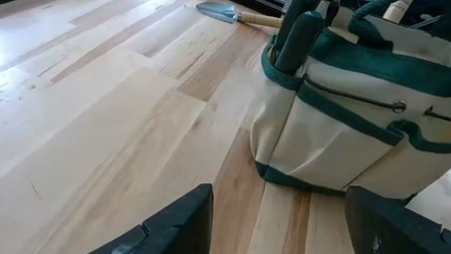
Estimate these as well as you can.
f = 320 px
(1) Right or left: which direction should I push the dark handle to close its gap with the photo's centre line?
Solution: left
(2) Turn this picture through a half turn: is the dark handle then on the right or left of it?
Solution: left
